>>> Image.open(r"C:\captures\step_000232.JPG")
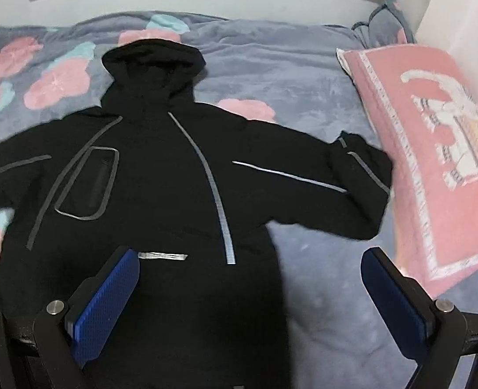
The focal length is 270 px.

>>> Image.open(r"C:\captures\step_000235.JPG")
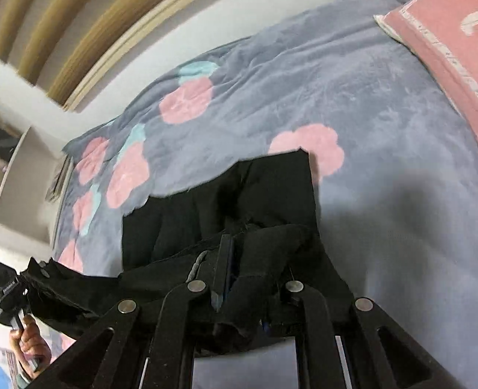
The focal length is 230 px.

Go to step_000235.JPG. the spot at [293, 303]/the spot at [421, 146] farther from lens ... the spot at [421, 146]
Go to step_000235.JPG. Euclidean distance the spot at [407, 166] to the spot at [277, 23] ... 0.538 m
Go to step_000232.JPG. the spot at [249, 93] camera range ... 0.619 m
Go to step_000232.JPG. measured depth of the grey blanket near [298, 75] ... 0.672 m
